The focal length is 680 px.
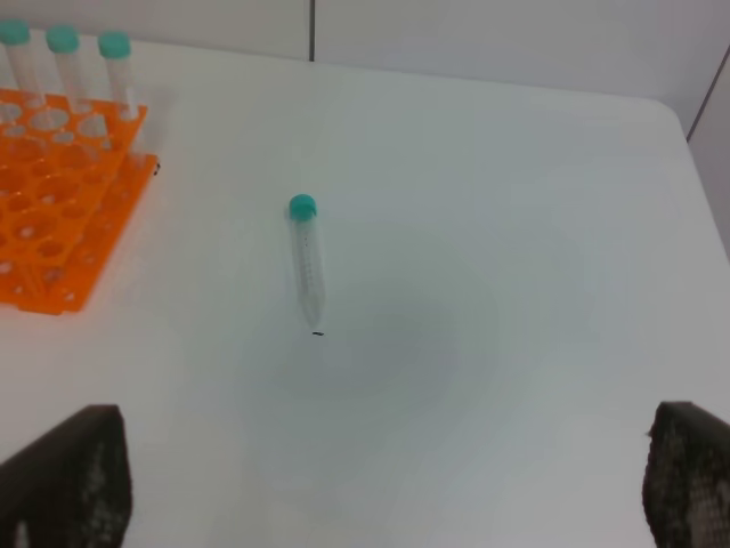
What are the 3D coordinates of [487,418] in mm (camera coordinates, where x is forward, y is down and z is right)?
(429, 87, 78)

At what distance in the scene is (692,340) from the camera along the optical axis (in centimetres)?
47.6

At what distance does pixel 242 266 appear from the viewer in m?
0.510

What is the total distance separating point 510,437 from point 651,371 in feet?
0.371

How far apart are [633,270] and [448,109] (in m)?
0.240

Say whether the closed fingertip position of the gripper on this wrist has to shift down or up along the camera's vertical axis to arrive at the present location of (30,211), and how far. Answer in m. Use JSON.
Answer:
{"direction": "up", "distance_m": 0.074}

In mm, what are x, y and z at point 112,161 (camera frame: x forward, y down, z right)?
(501, -85, -181)

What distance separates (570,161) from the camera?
607mm

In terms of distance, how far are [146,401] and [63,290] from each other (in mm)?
103

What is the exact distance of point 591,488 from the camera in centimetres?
40.0

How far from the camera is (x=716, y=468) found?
10.0 cm

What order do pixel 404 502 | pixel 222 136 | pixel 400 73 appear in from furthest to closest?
pixel 400 73
pixel 222 136
pixel 404 502

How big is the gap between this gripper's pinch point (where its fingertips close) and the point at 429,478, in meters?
0.295

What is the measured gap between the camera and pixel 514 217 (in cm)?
55.5

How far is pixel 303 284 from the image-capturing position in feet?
1.640

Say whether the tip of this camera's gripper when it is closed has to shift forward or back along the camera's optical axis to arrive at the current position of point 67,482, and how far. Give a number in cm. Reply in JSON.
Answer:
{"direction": "back", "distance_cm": 2.3}

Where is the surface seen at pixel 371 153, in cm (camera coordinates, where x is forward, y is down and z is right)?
(60.7, -11.0, 0.8)

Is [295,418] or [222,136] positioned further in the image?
[222,136]

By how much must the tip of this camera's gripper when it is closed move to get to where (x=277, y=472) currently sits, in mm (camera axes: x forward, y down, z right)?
(280, 81, -54)

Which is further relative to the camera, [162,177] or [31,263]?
[162,177]

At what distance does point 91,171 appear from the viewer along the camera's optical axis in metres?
0.493

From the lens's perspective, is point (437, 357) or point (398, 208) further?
point (398, 208)

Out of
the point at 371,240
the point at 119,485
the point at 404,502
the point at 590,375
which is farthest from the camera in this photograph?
the point at 371,240

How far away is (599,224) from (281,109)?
306mm

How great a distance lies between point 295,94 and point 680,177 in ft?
1.170

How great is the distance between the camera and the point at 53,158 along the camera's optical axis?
0.491 metres
